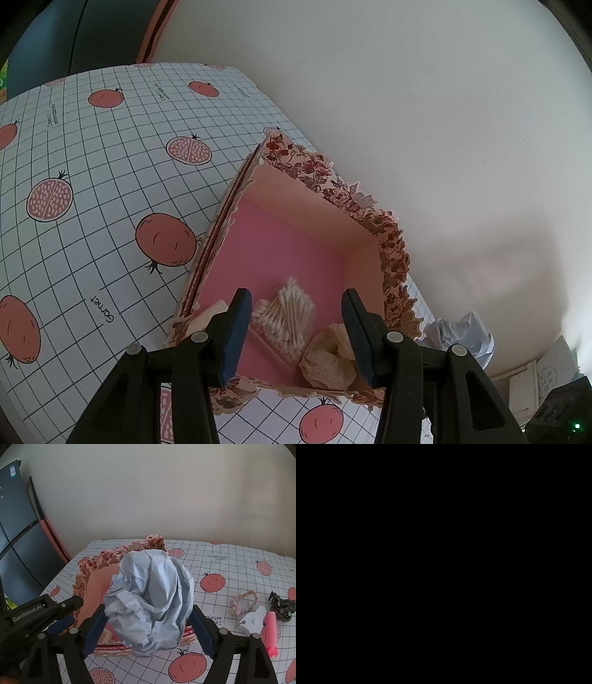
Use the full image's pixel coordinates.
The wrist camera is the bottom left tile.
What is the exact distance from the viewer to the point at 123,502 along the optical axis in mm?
565

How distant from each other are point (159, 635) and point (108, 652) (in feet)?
0.523

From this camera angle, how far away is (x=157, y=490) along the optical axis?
0.450 metres

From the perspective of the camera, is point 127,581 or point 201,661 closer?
point 127,581

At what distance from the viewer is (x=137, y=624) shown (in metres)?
0.086

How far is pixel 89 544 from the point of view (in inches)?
29.61

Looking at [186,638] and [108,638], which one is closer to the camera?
[186,638]

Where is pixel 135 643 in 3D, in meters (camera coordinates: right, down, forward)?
(-0.010, 0.064, 0.084)

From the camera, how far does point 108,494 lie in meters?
0.563

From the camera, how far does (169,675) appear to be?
161 mm

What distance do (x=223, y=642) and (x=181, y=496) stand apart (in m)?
0.494

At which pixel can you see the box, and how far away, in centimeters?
(100, 560), 33.4 centimeters

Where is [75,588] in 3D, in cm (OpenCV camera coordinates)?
(-16.9, 5.5, 24.9)

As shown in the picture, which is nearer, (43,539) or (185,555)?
(185,555)

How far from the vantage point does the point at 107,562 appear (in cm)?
34.0

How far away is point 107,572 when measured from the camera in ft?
1.177

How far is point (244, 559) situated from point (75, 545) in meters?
1.344

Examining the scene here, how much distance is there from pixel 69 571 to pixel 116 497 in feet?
1.478
